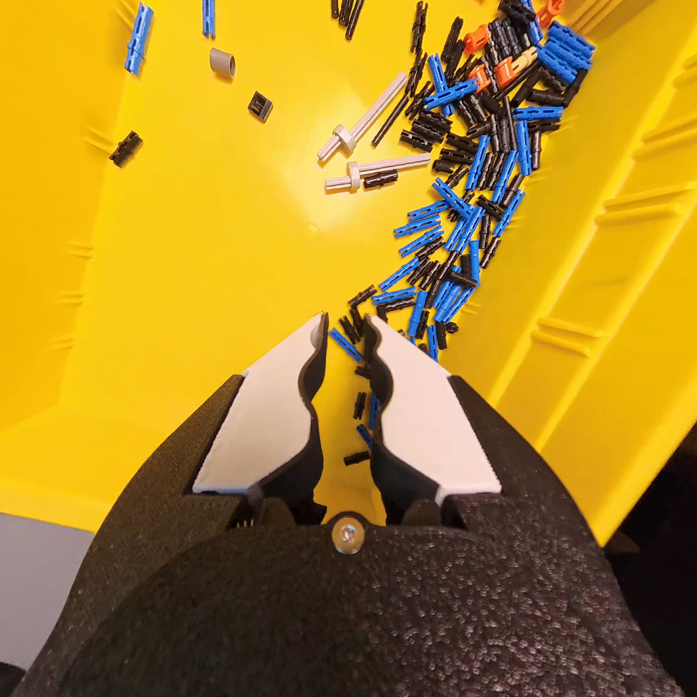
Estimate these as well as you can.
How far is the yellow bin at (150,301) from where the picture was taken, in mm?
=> In camera coordinates, the yellow bin at (150,301) has a depth of 146 mm.
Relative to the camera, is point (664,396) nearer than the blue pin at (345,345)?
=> yes
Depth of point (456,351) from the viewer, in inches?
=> Point (456,351) appears at a camera distance of 6.2 in.
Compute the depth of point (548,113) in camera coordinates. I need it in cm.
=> Point (548,113) is at a depth of 13.8 cm.
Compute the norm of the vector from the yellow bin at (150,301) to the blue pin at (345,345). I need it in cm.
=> The distance of the yellow bin at (150,301) from the blue pin at (345,345) is about 10.0 cm.
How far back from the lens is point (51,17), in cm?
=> The range from the camera to point (51,17) is 9.3 cm.
